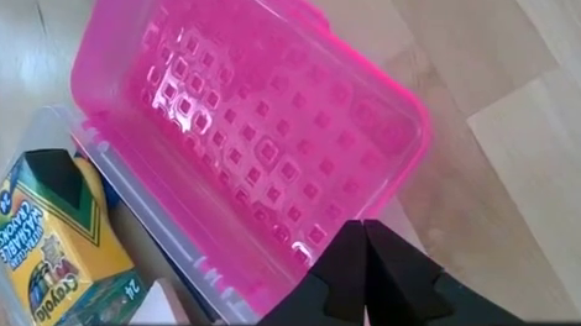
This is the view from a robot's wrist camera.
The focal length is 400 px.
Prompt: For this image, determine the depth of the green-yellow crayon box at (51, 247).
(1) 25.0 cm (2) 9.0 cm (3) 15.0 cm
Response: 1

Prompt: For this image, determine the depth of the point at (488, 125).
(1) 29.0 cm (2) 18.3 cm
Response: 2

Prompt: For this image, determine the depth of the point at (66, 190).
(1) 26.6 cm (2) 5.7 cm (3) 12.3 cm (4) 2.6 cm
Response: 1

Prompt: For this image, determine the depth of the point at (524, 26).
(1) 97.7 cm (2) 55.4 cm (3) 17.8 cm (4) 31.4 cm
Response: 3

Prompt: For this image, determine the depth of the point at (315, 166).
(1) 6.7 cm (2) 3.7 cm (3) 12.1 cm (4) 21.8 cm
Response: 4

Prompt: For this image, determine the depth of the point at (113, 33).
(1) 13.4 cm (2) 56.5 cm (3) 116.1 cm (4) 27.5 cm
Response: 4

